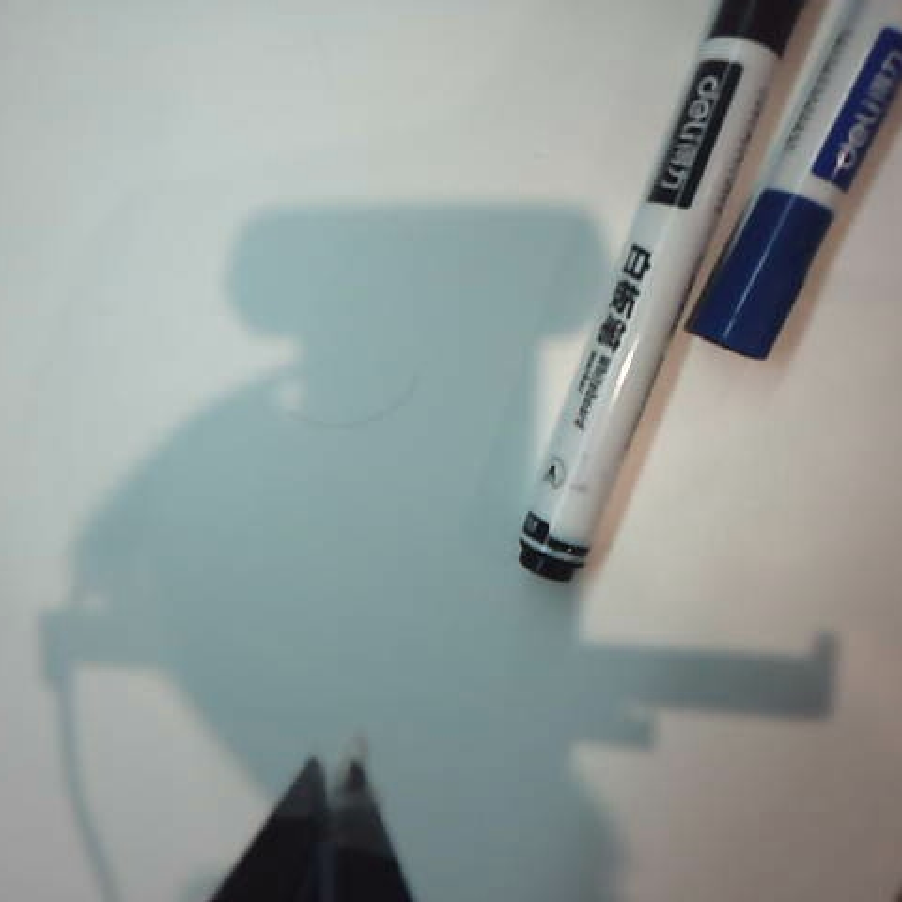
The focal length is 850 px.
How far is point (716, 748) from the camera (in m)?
0.195
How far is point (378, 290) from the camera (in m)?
0.196
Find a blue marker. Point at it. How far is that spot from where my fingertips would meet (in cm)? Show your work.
Where the fingertips would meet: pixel (330, 795), depth ~ 9.5 cm
Blue marker: pixel (743, 309), depth ~ 16.9 cm
Forward = object depth - fingertip depth = 16.9 - 9.5 = 7.4 cm
Right of the fingertips ~ 7.4 cm
Down from the fingertips ~ -6.6 cm
Total distance = sqrt(forward**2 + right**2 + down**2) = sqrt(7.4**2 + 7.4**2 + (-6.6)**2) = 12.4 cm
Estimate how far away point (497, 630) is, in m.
0.201
